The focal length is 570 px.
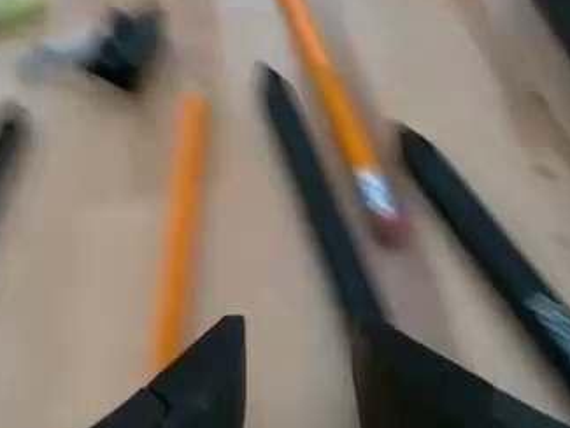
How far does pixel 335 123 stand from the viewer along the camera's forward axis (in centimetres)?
16.9

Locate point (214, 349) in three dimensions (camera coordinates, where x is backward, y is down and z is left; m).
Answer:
(-0.086, 0.021, 0.011)

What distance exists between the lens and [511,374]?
0.406 ft

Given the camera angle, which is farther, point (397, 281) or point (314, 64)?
point (314, 64)

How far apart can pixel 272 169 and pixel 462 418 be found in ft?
0.361

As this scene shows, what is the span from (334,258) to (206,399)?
2.88 inches

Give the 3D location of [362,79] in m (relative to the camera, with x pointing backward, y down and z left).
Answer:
(-0.189, -0.043, -0.025)

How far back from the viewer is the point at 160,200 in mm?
162

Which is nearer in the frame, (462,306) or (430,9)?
(462,306)

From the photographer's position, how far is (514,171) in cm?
15.9

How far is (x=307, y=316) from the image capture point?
0.445 feet

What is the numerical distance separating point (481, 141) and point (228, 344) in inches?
4.33

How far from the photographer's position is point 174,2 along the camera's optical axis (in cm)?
22.8

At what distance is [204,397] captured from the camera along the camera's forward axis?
70 millimetres

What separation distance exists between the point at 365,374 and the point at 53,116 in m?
0.148

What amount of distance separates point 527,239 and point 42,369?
0.123 metres

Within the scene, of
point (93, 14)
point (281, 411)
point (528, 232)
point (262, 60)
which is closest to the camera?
point (281, 411)

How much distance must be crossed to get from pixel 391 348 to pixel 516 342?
0.177ft

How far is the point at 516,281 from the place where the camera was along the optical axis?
0.130 metres

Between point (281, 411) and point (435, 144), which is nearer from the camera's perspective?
point (281, 411)

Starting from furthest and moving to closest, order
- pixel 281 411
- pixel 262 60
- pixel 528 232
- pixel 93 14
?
pixel 93 14 > pixel 262 60 > pixel 528 232 > pixel 281 411

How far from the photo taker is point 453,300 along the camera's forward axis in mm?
136

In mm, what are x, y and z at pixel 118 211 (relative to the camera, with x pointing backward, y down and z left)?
(-161, -1, 48)
